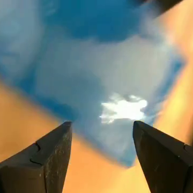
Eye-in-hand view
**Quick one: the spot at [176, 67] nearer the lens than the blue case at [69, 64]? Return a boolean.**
False

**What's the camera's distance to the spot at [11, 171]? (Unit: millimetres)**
36 millimetres, roughly.

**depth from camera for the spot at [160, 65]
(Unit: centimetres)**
Somewhere near 21.4 centimetres.

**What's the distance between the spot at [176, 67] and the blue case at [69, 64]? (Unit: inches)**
Approximately 6.2 inches.

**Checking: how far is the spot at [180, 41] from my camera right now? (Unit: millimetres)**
Maybe 238 millimetres.

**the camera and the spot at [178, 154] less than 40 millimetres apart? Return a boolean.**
False

